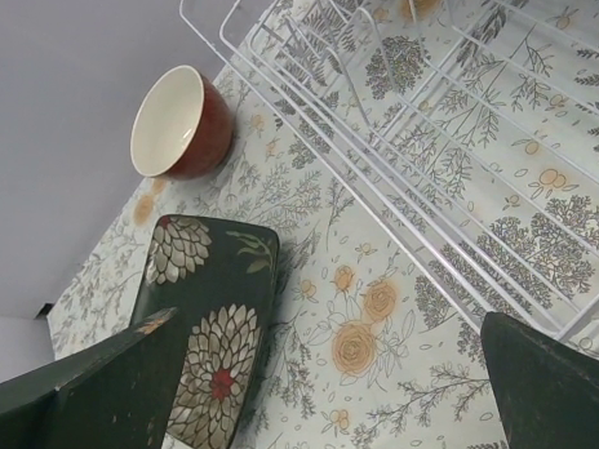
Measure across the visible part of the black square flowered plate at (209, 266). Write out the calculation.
Physical span ≈ 19.3 cm
Edge pixels: (171, 433), (225, 221)
Span in pixels = sqrt((225 - 171)^2 + (433 - 221)^2) = 219 px
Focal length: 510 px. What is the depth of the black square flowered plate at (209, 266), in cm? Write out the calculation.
Depth = focal length * physical span / span in pixels = 510 * 19.3 / 219 = 44.9 cm
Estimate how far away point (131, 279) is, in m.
0.587
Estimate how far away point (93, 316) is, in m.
0.620
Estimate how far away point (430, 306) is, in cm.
34.5
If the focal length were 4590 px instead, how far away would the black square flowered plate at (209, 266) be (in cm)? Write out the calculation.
Depth = focal length * physical span / span in pixels = 4590 * 19.3 / 219 = 404.5 cm
